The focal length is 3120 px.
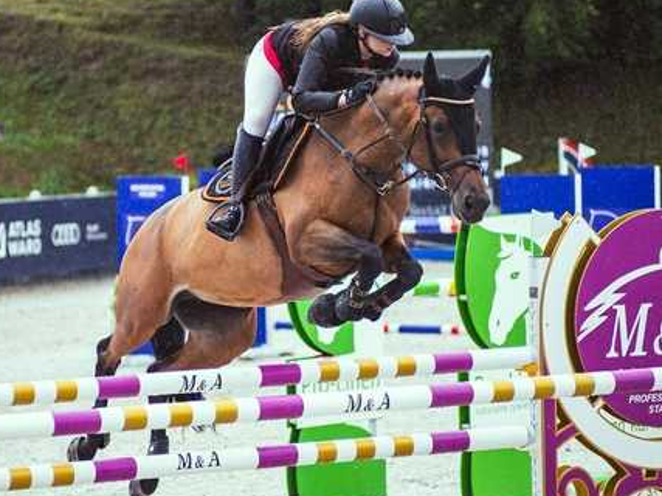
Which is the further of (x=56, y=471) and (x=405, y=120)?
(x=405, y=120)

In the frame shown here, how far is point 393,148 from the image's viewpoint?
36.9 ft

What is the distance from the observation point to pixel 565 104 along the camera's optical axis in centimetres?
5417

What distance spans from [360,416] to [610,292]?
278 centimetres

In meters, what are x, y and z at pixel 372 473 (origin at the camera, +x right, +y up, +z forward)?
(0.17, -0.91, 12.60)

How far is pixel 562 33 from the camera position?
5056 cm

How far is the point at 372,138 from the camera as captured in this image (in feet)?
37.2

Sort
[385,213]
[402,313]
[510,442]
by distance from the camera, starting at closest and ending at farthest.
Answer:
[510,442] → [385,213] → [402,313]

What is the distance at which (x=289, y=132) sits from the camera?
12076 mm

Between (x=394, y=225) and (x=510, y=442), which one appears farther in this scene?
(x=394, y=225)

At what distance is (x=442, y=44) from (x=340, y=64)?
41.7 metres

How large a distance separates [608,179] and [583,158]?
453cm

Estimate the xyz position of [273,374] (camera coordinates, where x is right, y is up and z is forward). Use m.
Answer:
(-0.18, -0.40, 9.88)

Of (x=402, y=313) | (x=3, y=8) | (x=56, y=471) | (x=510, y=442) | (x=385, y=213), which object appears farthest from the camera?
(x=3, y=8)

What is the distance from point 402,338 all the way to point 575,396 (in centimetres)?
1461

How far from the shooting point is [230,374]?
9481mm

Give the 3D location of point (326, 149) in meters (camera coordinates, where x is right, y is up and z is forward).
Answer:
(-0.02, 0.37, 11.67)

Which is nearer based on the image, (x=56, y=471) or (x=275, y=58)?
(x=56, y=471)

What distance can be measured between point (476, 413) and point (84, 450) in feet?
5.61

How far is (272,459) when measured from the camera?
9078 mm

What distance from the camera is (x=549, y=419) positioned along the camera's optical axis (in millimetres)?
9405

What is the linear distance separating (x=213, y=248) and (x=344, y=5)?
43.2 meters

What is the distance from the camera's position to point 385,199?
455 inches
